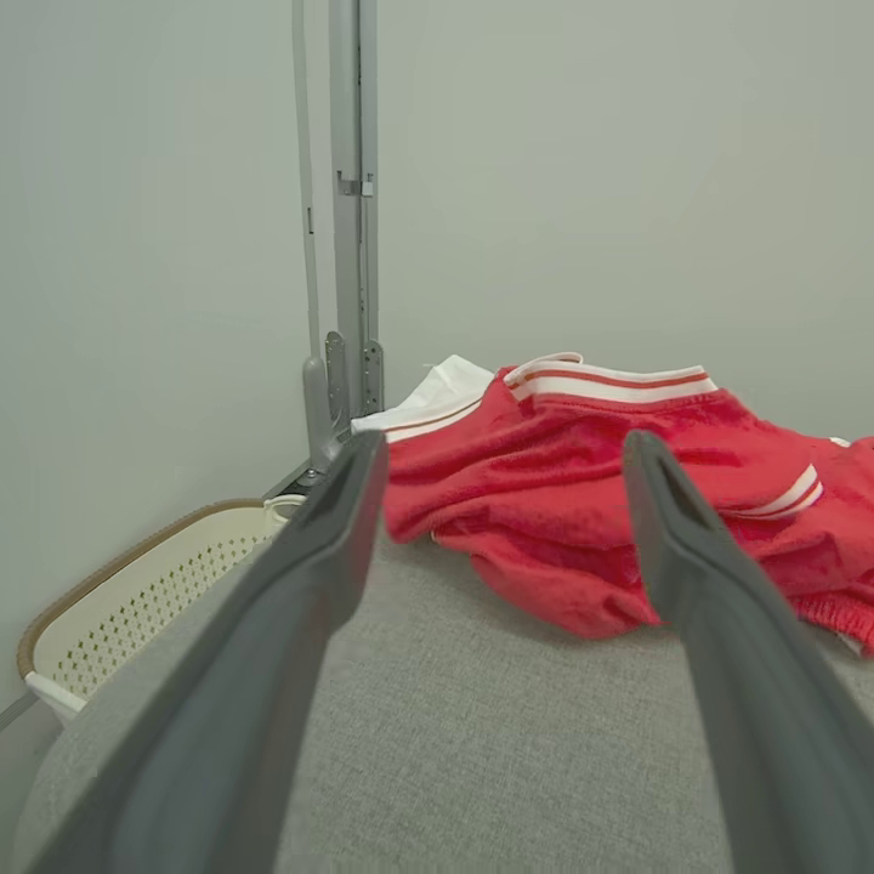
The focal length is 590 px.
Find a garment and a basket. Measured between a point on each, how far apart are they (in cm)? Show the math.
Garment: at (504, 457), depth ≈ 29.9 cm
Basket: at (111, 614), depth ≈ 60.7 cm
Offset across the image ≈ 43.9 cm
Depth offset = 60.7 − 29.9 = 30.8 cm
Distance = √(offset across the image² + depth offset²) = √(43.9² + 30.8²) = 53.6 cm
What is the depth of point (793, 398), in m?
0.788
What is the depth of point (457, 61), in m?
0.794
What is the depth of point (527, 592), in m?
0.272
